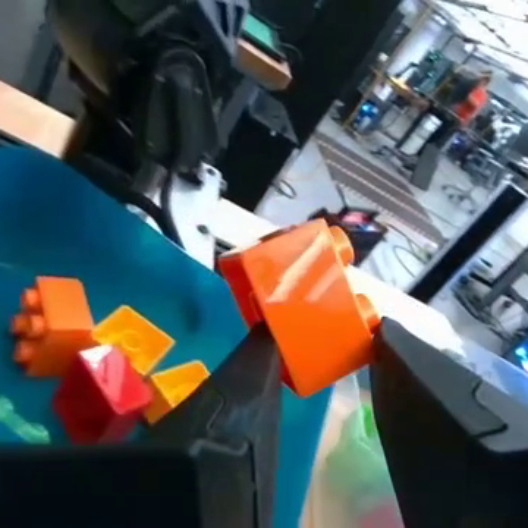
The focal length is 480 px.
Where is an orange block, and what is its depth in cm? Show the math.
Position in the image: (304, 301)
Endpoints: (273, 233), (344, 376)
Apparent size = √((344 − 273)² + (376 − 233)²) = 160 px
Actual size ≈ 3.2 cm
Depth = focal length × actual size ÷ apparent size = 480 × 3.2 ÷ 160 = 9.6 cm
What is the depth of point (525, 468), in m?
0.05
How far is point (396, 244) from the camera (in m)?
3.58
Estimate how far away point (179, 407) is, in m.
0.07
